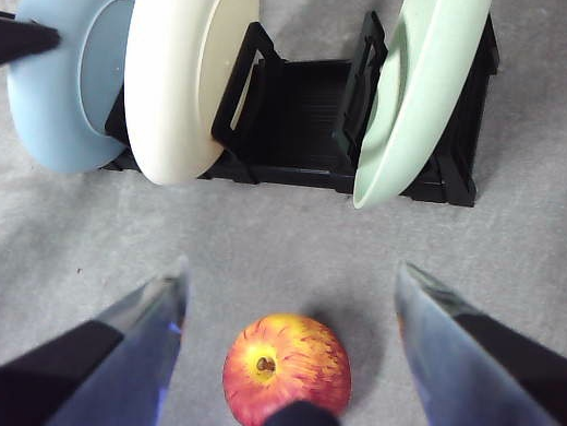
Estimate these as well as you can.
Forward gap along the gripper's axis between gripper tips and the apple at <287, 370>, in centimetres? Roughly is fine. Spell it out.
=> Ten centimetres.
